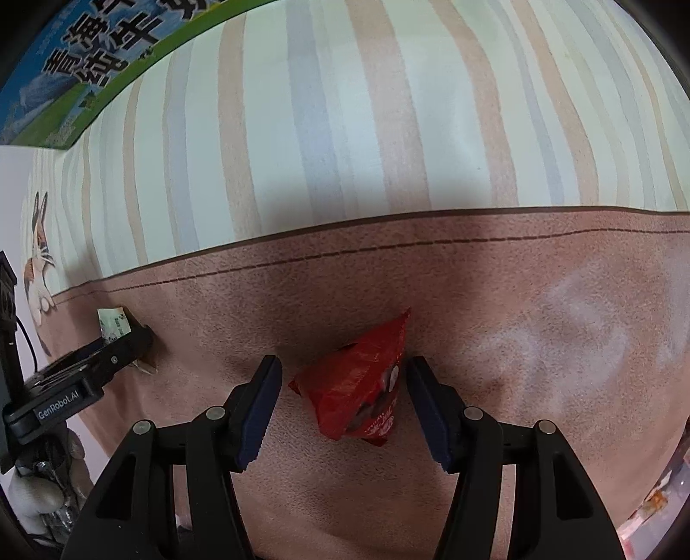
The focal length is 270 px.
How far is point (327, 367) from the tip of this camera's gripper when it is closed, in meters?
0.030

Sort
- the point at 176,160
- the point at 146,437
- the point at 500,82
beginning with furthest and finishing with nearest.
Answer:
the point at 176,160 → the point at 500,82 → the point at 146,437

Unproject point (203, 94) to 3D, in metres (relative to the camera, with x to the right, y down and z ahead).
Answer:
(-0.072, -0.098, 0.097)

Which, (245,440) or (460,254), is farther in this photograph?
(460,254)

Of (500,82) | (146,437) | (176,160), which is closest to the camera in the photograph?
(146,437)

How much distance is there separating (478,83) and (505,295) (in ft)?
0.292

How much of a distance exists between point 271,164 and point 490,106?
0.094 metres

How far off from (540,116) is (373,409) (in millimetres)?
139

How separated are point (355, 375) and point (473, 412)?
1.75 inches

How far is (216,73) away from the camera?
93 millimetres

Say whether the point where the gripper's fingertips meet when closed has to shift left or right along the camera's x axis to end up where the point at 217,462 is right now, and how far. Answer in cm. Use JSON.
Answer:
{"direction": "left", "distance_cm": 3.0}

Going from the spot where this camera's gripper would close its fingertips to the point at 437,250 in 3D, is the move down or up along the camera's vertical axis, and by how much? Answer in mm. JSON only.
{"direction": "up", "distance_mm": 50}

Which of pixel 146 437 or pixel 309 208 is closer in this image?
pixel 146 437

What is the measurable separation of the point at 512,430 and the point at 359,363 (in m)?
0.060

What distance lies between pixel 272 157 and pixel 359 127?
38 mm

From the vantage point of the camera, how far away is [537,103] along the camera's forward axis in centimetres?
6.9

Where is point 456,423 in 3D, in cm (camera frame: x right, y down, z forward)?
(3.3, 4.1, 6.6)

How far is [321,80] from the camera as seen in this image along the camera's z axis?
0.284 feet

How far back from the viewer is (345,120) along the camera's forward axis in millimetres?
90

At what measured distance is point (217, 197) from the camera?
0.110 m

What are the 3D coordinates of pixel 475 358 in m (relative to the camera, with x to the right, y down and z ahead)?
(0.058, 0.032, 0.104)

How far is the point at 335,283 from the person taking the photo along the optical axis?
0.111 meters

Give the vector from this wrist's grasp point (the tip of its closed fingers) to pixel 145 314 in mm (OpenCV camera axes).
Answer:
(-137, -16, 17)

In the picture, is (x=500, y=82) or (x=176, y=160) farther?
(x=176, y=160)

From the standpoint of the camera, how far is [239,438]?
0.198 ft

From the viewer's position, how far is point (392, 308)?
0.354ft

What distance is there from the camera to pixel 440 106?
0.081 meters
